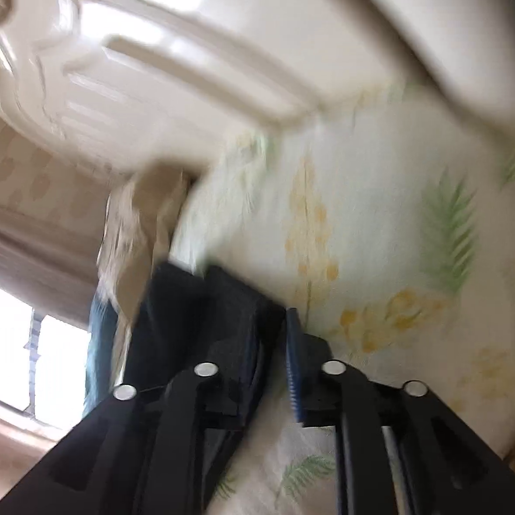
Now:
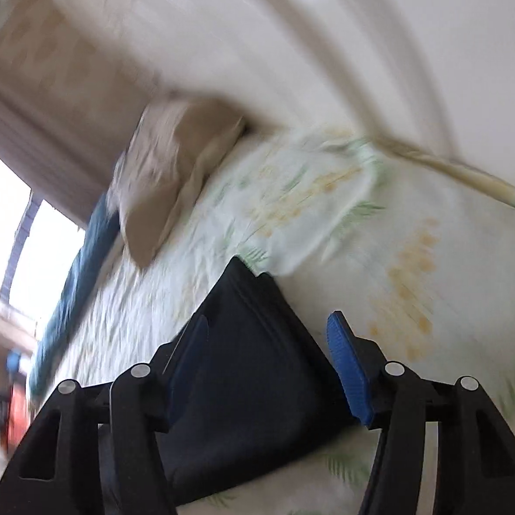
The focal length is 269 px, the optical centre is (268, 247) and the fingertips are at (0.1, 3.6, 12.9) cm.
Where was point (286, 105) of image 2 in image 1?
[212, 145]
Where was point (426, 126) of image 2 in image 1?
[286, 90]
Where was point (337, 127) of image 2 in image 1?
[241, 134]
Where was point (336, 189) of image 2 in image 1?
[246, 175]
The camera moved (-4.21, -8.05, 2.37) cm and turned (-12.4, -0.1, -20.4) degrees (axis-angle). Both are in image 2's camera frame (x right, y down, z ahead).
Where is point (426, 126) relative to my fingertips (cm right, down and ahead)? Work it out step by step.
In image 1: (286, 90)
Lens distortion: significant, but it mostly cancels in the depth
With the camera's turn undone = (286, 90) rotated by (12.4, 0.1, 20.4) degrees = (364, 21)
Shift in y = 21 - 126 = -105 px
Pixels from centre = 21 - 247 = -226 px
Depth = (focal length * move down - pixels from centre * move ahead) / shift = (269 * (-8.05) - (-226) * 2.37) / (-105) = (-2165.45 - (-535.62)) / (-105) = -1629.83 / (-105) = 15.5 cm
Right of the camera ~ 11.4 cm
Down from the camera ~ -8.8 cm
Offset = (right, down, depth) - fingertips = (11.4, -8.8, 15.5) - (0.1, 3.6, 12.9) = (11.3, -12.4, 2.6) cm
Between the fingers? no
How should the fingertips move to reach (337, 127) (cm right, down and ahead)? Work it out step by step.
In image 1: (241, 134)
Lens distortion: significant, but it mostly cancels in the depth
With the camera's turn undone = (241, 134) rotated by (12.4, 0.1, 20.4) degrees = (296, 56)
Shift in y = 56 - 127 = -71 px
Pixels from centre = 56 - 247 = -191 px
Depth = (focal length * move down - pixels from centre * move ahead) / shift = (269 * (-8.05) - (-191) * 2.37) / (-71) = (-2165.45 - (-452.67)) / (-71) = -1712.78 / (-71) = 24.1 cm
Right of the camera ~ 6.8 cm
Down from the camera ~ -11.9 cm
Offset = (right, down, depth) - fingertips = (6.8, -11.9, 24.1) - (0.1, 3.6, 12.9) = (6.7, -15.5, 11.2) cm
Between the fingers? no
